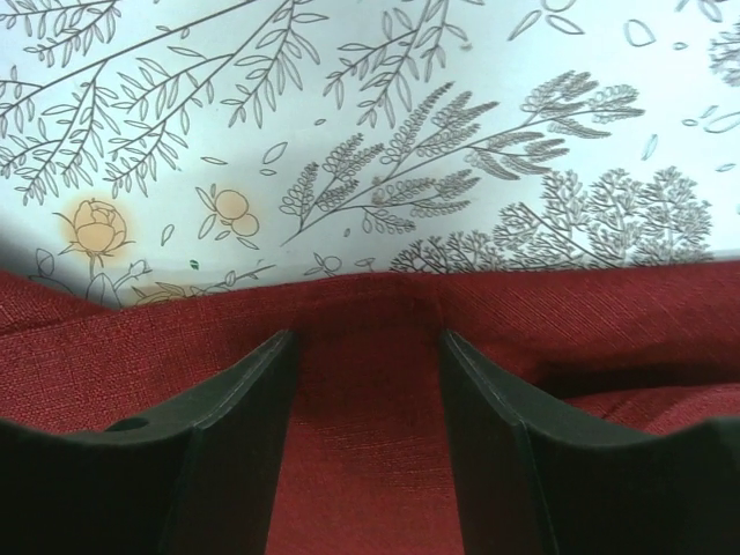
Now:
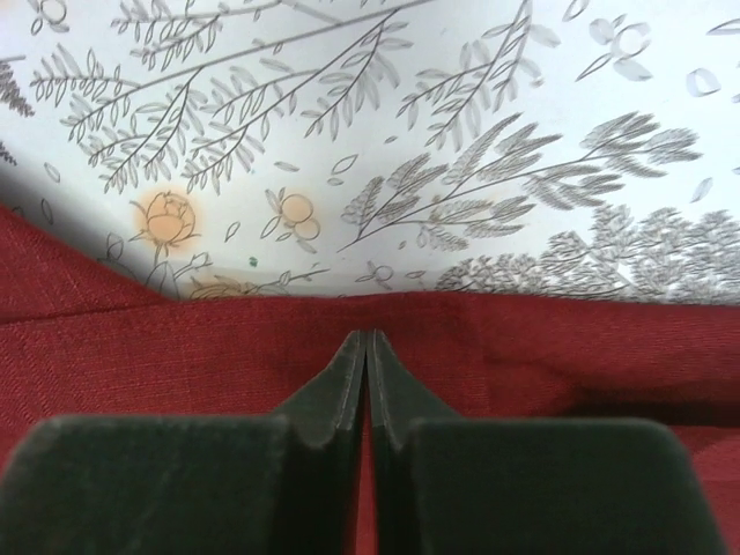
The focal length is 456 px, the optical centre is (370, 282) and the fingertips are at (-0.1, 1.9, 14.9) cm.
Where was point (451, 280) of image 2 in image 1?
[403, 264]
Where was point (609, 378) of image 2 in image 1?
[576, 349]
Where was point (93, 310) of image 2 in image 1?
[24, 328]
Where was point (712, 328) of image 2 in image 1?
[674, 288]
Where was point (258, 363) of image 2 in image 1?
[210, 366]
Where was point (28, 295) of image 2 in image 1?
out of view
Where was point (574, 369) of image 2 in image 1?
[539, 343]
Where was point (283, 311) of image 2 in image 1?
[232, 306]
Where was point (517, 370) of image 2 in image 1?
[481, 350]
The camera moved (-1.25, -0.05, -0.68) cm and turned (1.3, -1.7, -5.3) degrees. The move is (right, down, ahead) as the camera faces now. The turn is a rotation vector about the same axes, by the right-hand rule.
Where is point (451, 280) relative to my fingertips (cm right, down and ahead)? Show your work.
In image 1: (403, 264)
Lens distortion: small
Corrected for the turn = (403, 264) rotated by (-1.3, 1.7, 5.3) degrees = (418, 278)
Disparity in x = 418 - 451 = -33 px
Pixels from centre = 418 - 370 = 48 px
Depth = (focal length * move right - pixels from centre * move ahead) / disparity = (456 * (-1.25) - 48 * (-0.68)) / (-33) = (-570 - (-32.64)) / (-33) = -537.36 / (-33) = 16.3 cm
Right of the camera = (x - centre x) * depth / focal length = (451 - 370) * 16.3 / 456 = 2.9 cm
Down from the camera = (y - centre y) * depth / focal length = (280 - 282) * 16.3 / 456 = -0.1 cm
Offset = (right, down, depth) - fingertips = (2.9, -0.1, 16.3) - (-0.1, 1.9, 14.9) = (3.0, -2.0, 1.4) cm
Between the fingers? no
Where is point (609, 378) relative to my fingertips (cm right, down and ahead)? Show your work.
In image 1: (576, 349)
Lens distortion: small, but the point shifts too little to triangulate reliably
Depth by eye: about 16.0 cm
Right of the camera = (x - centre x) * depth / focal length = (609 - 370) * 16.0 / 456 = 8.4 cm
Down from the camera = (y - centre y) * depth / focal length = (378 - 282) * 16.0 / 456 = 3.4 cm
Offset = (right, down, depth) - fingertips = (8.4, 3.4, 16.0) - (-0.1, 1.9, 14.9) = (8.5, 1.5, 1.1) cm
Between the fingers? no
